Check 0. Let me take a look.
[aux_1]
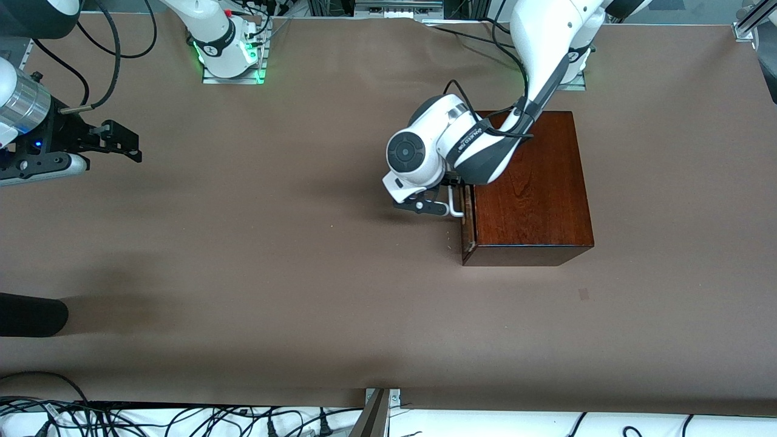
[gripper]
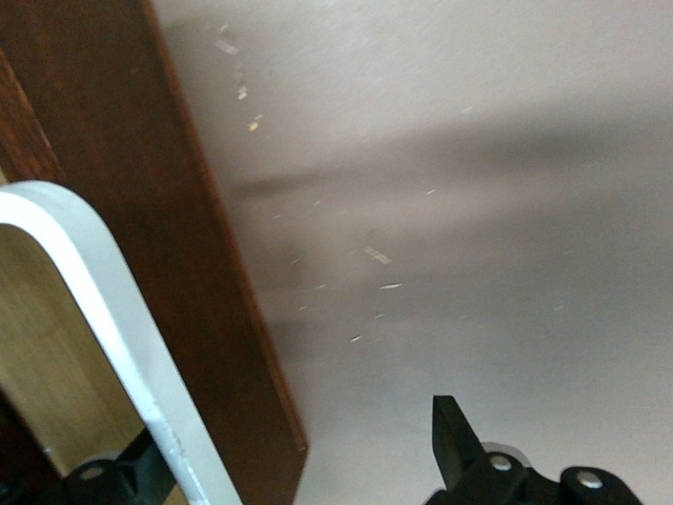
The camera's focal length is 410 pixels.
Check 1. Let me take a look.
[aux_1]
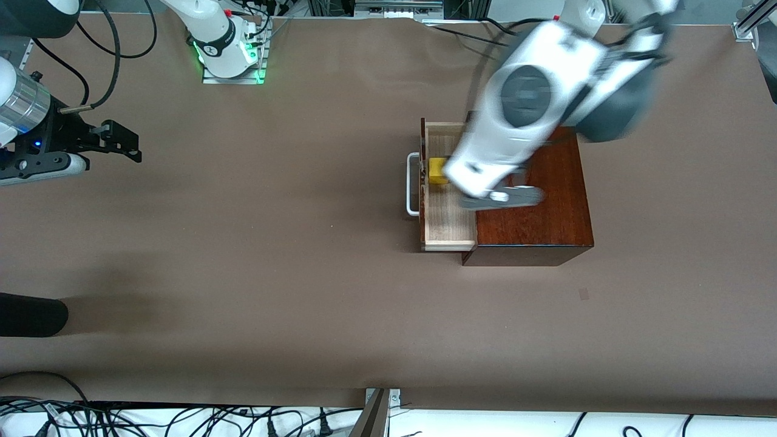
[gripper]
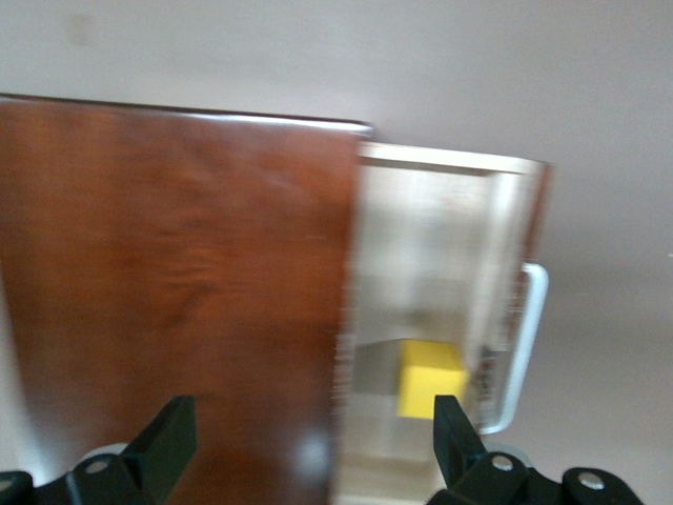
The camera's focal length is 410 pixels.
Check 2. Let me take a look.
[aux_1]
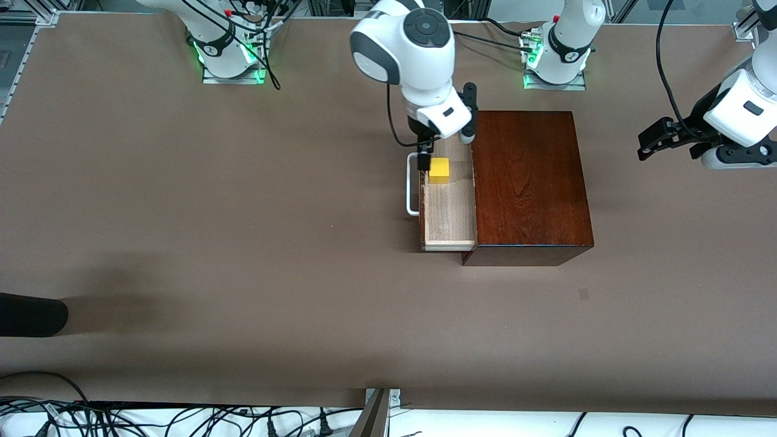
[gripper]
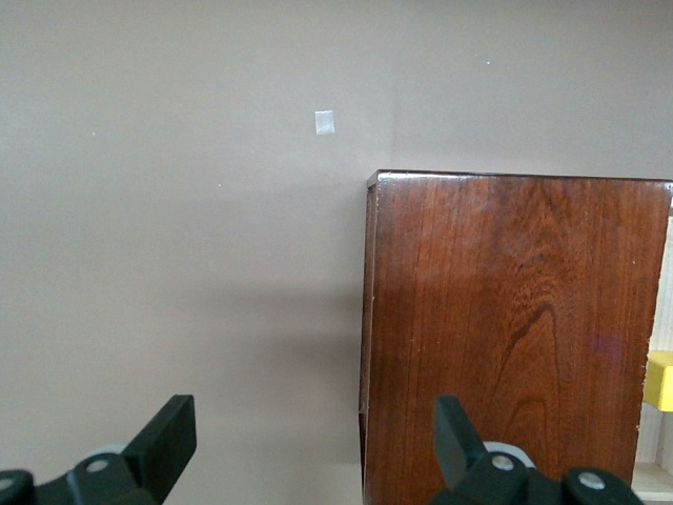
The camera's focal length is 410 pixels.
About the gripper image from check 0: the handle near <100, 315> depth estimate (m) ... 0.102
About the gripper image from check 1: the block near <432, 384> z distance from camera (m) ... 0.341
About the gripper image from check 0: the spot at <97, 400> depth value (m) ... 0.152
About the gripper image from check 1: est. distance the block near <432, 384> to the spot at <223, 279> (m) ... 0.193
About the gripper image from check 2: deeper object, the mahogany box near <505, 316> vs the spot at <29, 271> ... spot at <29, 271>
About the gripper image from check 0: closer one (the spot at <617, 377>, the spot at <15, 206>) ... spot at <15, 206>
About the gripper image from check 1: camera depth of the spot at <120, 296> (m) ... 0.287
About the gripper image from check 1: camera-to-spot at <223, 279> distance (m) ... 0.278
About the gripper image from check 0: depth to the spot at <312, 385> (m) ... 0.305
